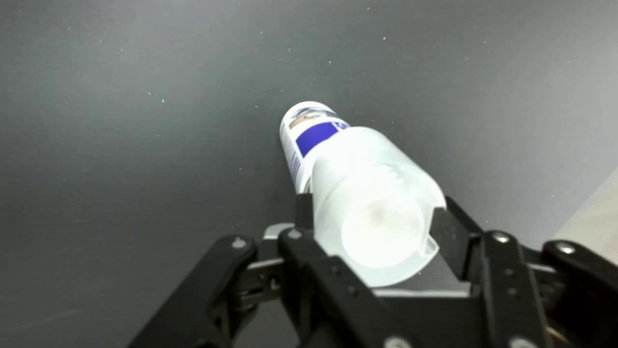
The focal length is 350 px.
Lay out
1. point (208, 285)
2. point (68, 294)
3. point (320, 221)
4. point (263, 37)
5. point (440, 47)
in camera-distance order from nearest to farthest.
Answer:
point (208, 285) < point (320, 221) < point (263, 37) < point (440, 47) < point (68, 294)

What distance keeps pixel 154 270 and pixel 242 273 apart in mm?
328

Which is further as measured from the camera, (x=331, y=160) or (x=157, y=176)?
(x=157, y=176)

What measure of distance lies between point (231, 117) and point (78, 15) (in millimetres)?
147

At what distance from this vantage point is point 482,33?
0.351 m

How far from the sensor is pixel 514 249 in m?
0.115

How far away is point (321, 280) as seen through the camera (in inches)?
3.58

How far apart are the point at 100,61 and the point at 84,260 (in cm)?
20.6

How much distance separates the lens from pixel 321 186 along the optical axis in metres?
0.170

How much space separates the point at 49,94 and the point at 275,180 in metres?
0.215

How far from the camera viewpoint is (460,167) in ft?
1.316

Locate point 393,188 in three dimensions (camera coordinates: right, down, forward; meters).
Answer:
(0.035, 0.005, 0.151)

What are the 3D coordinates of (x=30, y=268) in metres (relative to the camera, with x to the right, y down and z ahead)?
(-0.287, 0.095, 0.363)

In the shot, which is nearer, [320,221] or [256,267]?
[256,267]

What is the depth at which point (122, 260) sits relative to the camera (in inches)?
14.86

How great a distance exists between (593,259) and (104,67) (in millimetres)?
356

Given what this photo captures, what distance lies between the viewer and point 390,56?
34.5 cm

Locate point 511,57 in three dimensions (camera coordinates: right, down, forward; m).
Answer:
(0.205, -0.121, 0.364)

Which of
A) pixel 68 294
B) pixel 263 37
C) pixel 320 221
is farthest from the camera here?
pixel 68 294

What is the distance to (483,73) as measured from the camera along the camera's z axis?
14.39 inches

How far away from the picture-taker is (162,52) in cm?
31.4

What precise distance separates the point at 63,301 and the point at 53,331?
0.043m

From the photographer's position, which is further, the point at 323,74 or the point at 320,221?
the point at 323,74
